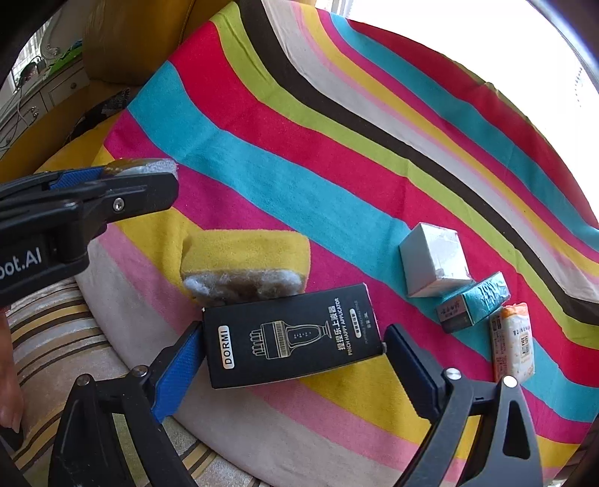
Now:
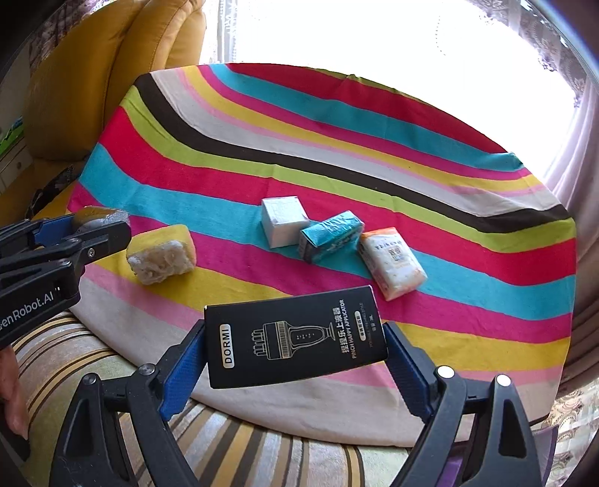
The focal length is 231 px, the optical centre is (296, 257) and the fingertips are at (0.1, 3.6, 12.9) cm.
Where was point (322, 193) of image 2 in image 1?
[461, 224]
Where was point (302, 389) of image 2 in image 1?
out of view
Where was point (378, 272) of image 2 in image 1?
[503, 361]
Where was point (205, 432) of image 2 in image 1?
out of view
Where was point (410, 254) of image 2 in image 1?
[531, 344]
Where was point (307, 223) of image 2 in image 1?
[468, 282]
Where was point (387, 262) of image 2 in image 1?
[517, 354]
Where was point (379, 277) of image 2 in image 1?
[502, 366]
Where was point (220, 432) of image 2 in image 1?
out of view
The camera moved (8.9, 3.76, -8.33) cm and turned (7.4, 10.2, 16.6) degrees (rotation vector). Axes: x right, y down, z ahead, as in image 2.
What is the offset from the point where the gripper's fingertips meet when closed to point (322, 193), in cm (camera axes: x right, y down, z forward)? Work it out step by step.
In image 1: (461, 224)
Lens distortion: too large to triangulate
Depth ≈ 32.0 cm
Right of the camera ≈ 3.8 cm
Down from the camera ≈ -9.0 cm
From the fingertips = (right, down, depth) − fingertips = (3.8, -9.0, 32.0) − (0.1, 3.6, 12.9) = (3.7, -12.6, 19.1) cm
Between the fingers? no
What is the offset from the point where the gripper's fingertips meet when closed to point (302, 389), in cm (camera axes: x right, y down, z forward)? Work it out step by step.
In image 1: out of view, so can't triangulate
Depth ≈ 16.6 cm
Right of the camera ≈ 0.5 cm
Down from the camera ≈ 10.8 cm
From the fingertips = (right, down, depth) − fingertips = (0.5, 10.8, 16.6) − (0.1, 3.6, 12.9) = (0.4, 7.2, 3.7) cm
Between the fingers? no
